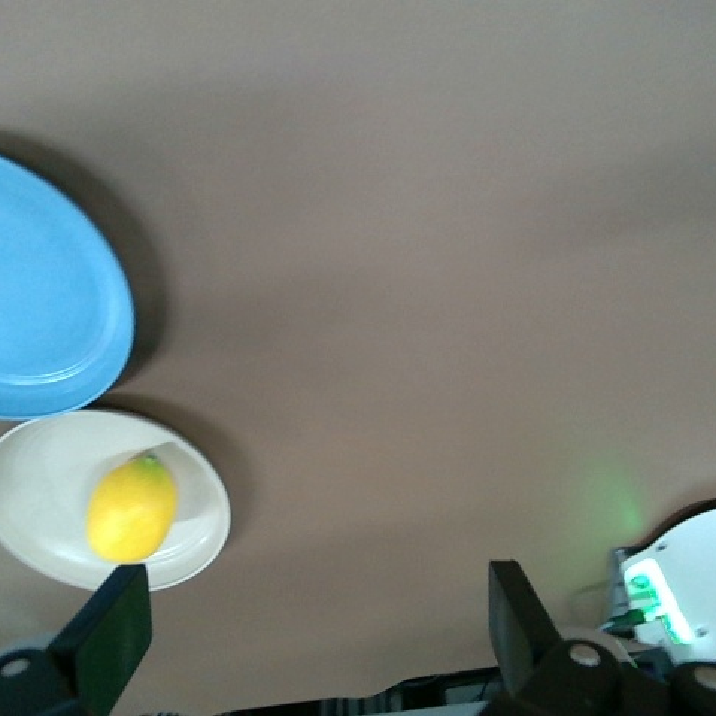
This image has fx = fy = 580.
[request] Where does the lemon sit, left or right, with respect to the gripper?
[reply] Left
[request] Does the TCP fall short of the blue plate near (5, 302) after 0.1 m along its heading?
[reply] Yes
[request] How far do I need to slide sideways to line up with the blue plate near (5, 302)?
[reply] Left: 0.221 m
[request] What is the depth gap between the gripper fingertips and the lemon, along the approach direction only?
[reply] Around 0.261 m
